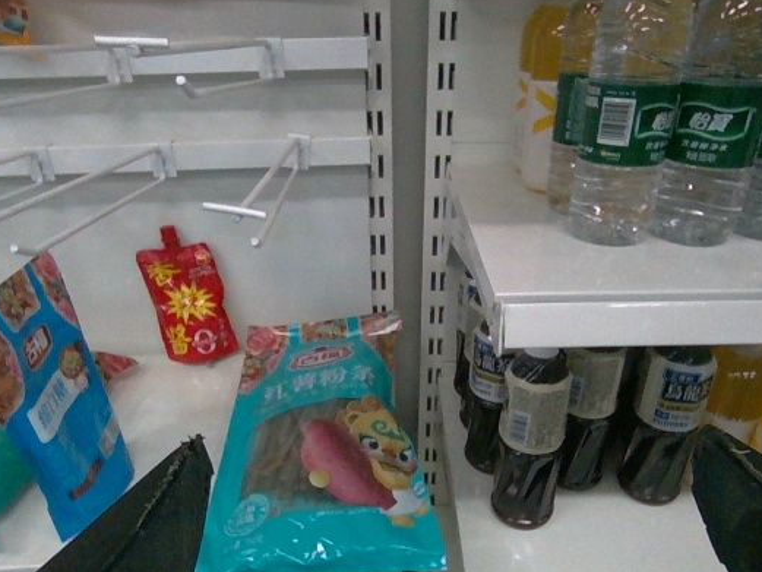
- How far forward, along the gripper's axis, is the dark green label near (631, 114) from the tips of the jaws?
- About 0.349 m along the axis.
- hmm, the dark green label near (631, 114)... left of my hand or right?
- That's right.
